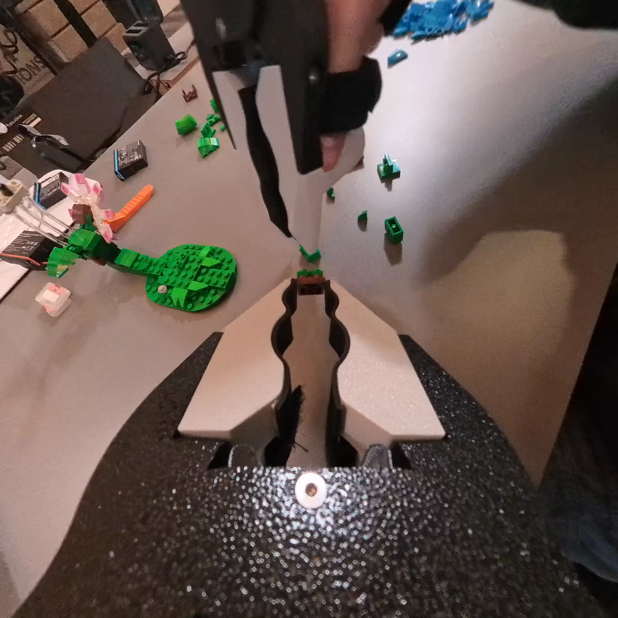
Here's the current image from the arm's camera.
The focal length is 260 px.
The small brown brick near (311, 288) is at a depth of 0.15 m.
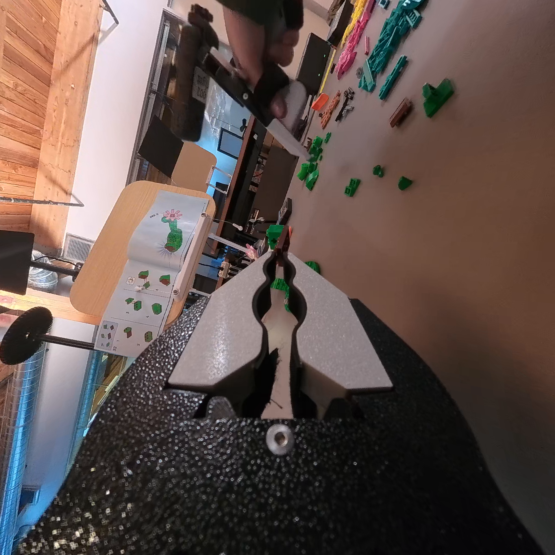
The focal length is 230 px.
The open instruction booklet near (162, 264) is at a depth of 0.51 m.
